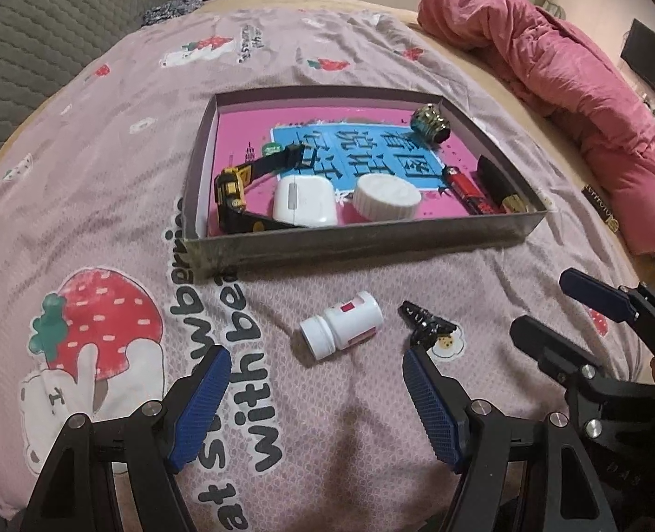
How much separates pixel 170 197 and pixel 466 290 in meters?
0.252

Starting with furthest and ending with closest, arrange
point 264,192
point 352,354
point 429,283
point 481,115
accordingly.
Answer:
1. point 481,115
2. point 264,192
3. point 429,283
4. point 352,354

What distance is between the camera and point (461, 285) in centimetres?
20.2

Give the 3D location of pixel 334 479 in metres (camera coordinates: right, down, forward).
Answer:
(0.005, 0.117, 0.125)

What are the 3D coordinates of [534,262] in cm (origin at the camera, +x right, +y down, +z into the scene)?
(19.3, -0.4, 21.6)

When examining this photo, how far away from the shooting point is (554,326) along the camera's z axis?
191mm

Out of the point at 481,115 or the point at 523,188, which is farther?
the point at 481,115

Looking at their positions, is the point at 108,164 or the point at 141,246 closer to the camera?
the point at 141,246

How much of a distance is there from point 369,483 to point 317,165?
0.809ft

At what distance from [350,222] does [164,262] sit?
14.0 cm

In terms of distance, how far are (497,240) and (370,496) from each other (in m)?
0.222

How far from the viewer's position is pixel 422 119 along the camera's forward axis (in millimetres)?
273

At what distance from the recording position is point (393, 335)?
0.592 feet

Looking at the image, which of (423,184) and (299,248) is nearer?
(299,248)

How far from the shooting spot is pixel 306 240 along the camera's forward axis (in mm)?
173

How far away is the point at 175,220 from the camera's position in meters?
0.203

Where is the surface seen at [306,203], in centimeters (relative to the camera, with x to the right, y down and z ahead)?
(-1.4, -4.2, 18.9)

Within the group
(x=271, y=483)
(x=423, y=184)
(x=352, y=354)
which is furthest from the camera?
(x=423, y=184)

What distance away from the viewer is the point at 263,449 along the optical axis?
0.129 meters

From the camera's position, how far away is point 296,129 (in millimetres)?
279

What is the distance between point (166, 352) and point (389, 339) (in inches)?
5.54

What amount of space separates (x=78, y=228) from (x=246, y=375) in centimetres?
19.9

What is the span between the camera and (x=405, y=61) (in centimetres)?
45.9
